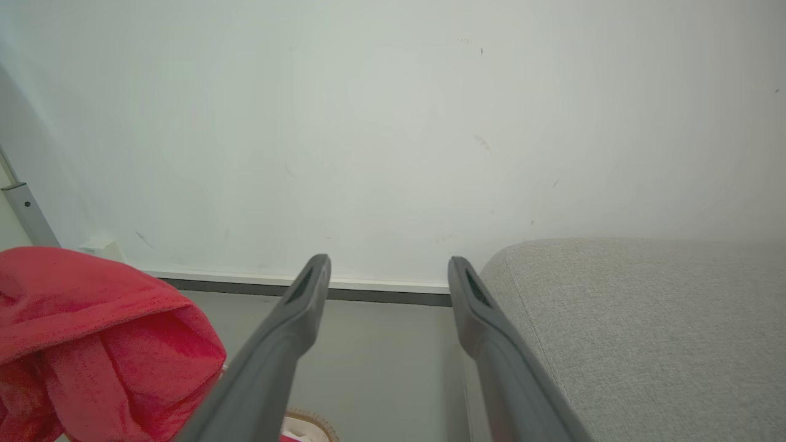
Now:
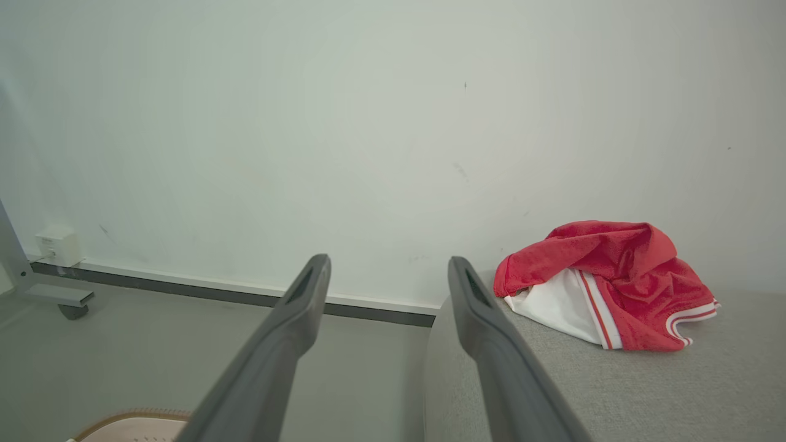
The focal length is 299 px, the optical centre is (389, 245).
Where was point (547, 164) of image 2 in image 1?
[576, 126]
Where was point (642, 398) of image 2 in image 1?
[702, 359]
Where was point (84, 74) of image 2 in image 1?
[105, 86]
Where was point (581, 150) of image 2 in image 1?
[612, 107]
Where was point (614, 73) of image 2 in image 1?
[643, 20]
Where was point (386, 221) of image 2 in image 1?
[410, 202]
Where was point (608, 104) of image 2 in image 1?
[639, 55]
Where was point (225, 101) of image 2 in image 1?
[240, 97]
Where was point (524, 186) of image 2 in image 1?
[552, 153]
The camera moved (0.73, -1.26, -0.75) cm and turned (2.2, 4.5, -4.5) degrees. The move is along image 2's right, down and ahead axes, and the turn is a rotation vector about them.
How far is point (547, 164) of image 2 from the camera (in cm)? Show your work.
In image 1: (576, 126)
Lens distortion: small
With the camera's turn undone = (576, 126) rotated by (-2.2, -4.5, 4.5) degrees = (550, 157)
Shift in y = 157 - 164 = -7 px, too small to triangulate
Depth: about 61.0 cm
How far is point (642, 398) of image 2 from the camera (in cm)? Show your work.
In image 1: (702, 359)
Lens distortion: too large to triangulate
Depth: about 24.5 cm
